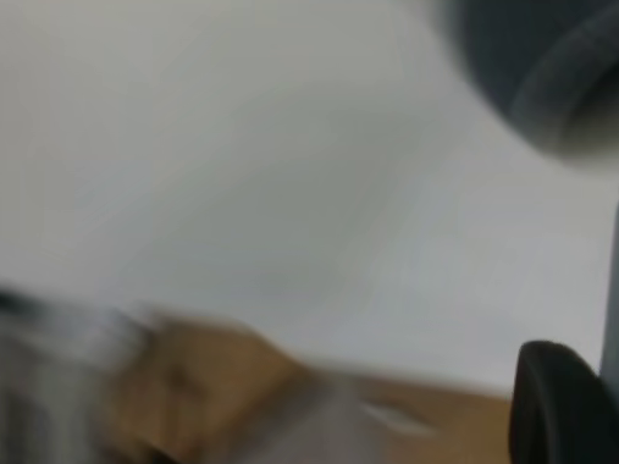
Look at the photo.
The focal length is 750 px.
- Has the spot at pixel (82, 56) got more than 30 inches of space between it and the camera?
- No
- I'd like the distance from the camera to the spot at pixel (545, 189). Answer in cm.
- 41.5 centimeters
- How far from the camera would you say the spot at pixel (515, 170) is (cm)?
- 39.8 centimeters
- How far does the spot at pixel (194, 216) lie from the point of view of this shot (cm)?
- 36.4 centimeters
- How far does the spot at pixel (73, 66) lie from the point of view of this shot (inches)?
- 11.2 inches
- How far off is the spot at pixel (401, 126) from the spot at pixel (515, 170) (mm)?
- 81 millimeters
